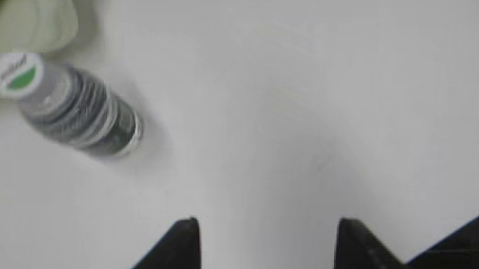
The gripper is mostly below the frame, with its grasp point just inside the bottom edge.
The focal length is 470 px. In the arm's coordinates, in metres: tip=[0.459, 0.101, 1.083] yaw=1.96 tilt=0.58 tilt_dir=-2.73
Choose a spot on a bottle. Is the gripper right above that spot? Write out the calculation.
Bottle: at (75, 111)
Going straight down, the gripper lands at: (265, 239)
Error right in the image: about -0.125 m
Error up in the image: about 0.084 m
Image right, in the arm's axes = (cos(yaw), sin(yaw)) = (cos(1.96), sin(1.96)) = (-0.379, 0.925)
Image up, in the arm's axes = (-sin(yaw), cos(yaw)) = (-0.925, -0.379)
Move = error right * image right + error up * image up = -0.125 * (-0.379, 0.925) + 0.084 * (-0.925, -0.379) = (-0.030, -0.147) m
New position = tip + move = (0.459, 0.101) + (-0.030, -0.147) = (0.429, -0.046) m
Length of the move = sqrt((-0.030)^2 + (-0.147)^2) = 0.150 m
Lined up (within 0.02 m)? 0.150 >= 0.02, so no
